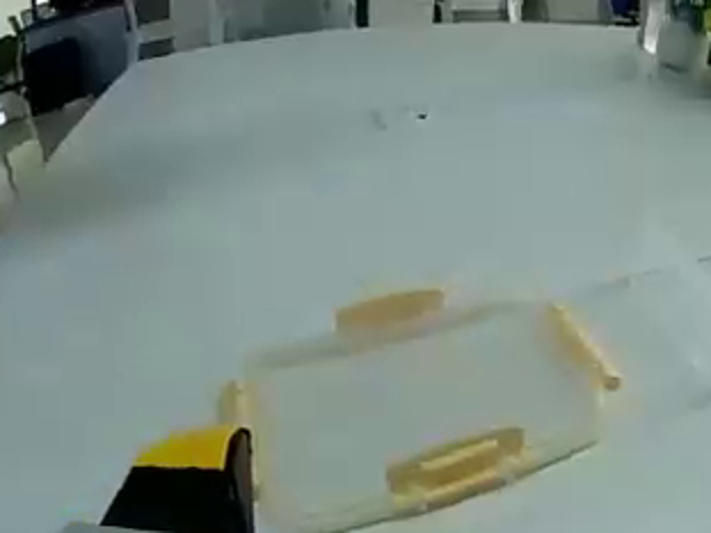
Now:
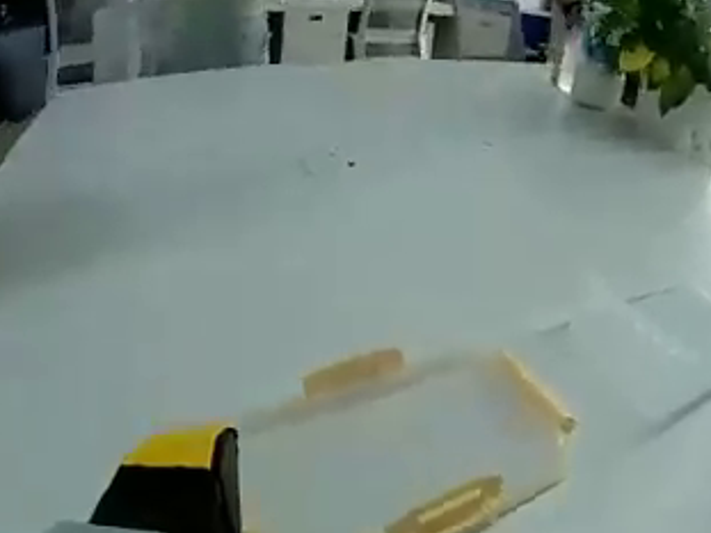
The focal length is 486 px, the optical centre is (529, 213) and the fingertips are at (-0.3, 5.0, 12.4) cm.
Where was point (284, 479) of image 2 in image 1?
[304, 417]
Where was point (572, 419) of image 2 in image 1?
[618, 378]
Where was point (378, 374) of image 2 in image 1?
[416, 315]
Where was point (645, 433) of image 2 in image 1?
[701, 397]
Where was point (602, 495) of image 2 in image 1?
[638, 461]
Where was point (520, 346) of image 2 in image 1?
[572, 298]
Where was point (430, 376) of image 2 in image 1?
[471, 322]
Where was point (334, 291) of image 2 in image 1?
[388, 235]
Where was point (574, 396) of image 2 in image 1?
[623, 354]
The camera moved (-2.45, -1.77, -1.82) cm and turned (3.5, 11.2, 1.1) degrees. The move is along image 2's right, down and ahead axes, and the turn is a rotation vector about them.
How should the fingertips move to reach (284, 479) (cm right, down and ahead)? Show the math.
Same point in image 1: (304, 417)
Lens distortion: too large to triangulate
Estimated depth ≈ 19.6 cm
Right of the camera ≈ -12.4 cm
Down from the camera ≈ 13.5 cm
Offset = (right, down, depth) - fingertips = (-12.4, 13.5, 19.6) - (-0.3, 5.0, 12.4) = (-12.1, 8.5, 7.2) cm
Between the fingers? no
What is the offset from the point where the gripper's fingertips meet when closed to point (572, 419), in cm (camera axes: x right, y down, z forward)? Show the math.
Same point in image 1: (618, 378)
Lens distortion: small
With the camera's turn undone = (618, 378) rotated by (-3.5, -11.2, -1.1) degrees = (526, 408)
Disparity in x = 526 - 572 = -46 px
Pixels from centre = 526 - 529 = -3 px
Depth = (focal length × move right - pixels from centre × move ahead) / disparity = (486 × (-2.45) - (-3) × (-1.82)) / (-46) = (-1190.7 - 5.46) / (-46) = -1196.16 / (-46) = 26.0 cm
Right of the camera ≈ 2.5 cm
Down from the camera ≈ 11.9 cm
Offset = (right, down, depth) - fingertips = (2.5, 11.9, 26.0) - (-0.3, 5.0, 12.4) = (2.8, 6.9, 13.6) cm
Between the fingers? no
